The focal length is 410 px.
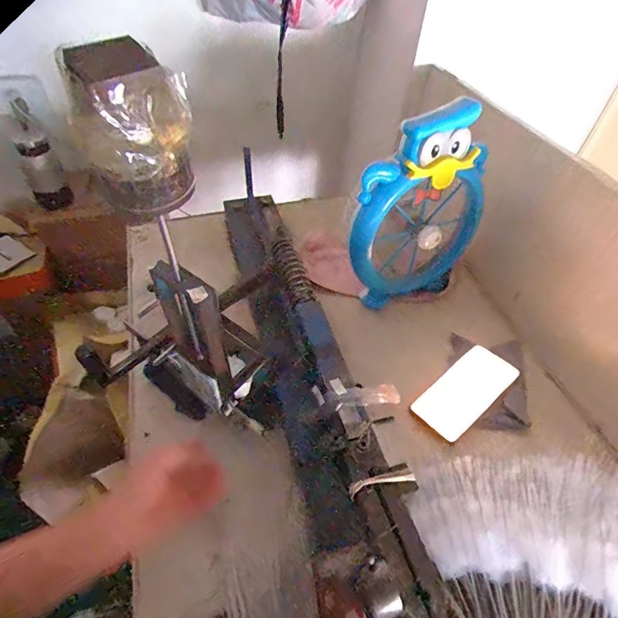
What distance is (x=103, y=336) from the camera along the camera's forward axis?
56.1 cm

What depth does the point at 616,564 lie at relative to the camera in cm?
31.2

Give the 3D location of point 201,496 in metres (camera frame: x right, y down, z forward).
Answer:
(-0.119, 0.207, 0.451)

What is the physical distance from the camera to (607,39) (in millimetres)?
1154

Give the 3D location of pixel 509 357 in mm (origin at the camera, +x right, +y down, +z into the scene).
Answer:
(320, 78, 653)

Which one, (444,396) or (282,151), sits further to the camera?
(282,151)

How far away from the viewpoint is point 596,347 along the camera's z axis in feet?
1.777

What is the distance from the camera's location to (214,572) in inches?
16.99

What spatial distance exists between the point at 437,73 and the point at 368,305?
45.3 centimetres

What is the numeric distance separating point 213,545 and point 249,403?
0.504 ft

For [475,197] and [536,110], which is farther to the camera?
[536,110]

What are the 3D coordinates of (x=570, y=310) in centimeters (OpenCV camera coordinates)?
(37.0, 0.3, 57.7)

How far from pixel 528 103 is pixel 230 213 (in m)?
0.974

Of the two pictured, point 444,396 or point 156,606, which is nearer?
point 156,606

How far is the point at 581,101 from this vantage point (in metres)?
1.276

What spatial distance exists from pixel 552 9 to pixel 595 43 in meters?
0.236

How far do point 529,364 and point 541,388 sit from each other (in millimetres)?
39

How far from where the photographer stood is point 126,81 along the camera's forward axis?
0.670ft

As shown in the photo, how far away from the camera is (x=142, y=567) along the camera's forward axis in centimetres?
41.4

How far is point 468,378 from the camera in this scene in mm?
595

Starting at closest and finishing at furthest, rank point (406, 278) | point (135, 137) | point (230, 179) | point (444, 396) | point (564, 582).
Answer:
point (135, 137) < point (564, 582) < point (444, 396) < point (406, 278) < point (230, 179)

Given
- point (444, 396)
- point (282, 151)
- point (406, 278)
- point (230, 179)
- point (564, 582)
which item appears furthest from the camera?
point (230, 179)

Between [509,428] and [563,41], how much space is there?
1.116 m
